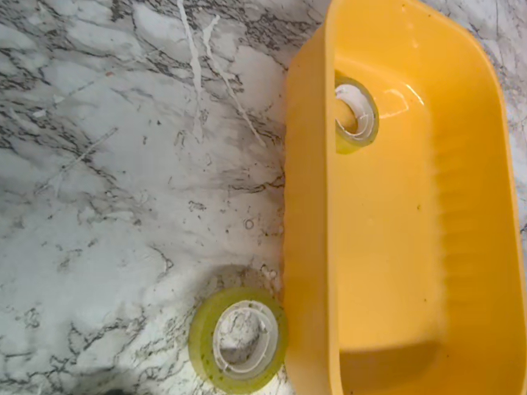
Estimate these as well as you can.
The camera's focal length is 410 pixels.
Q1. Hey, how wide's the roll seen at <239, 305>? Use cm.
A1. About 4.8 cm.

Q2. How far does the roll seen at <239, 305> lie from the point of view of this shot? Use cm.
A2. Its depth is about 20.3 cm.

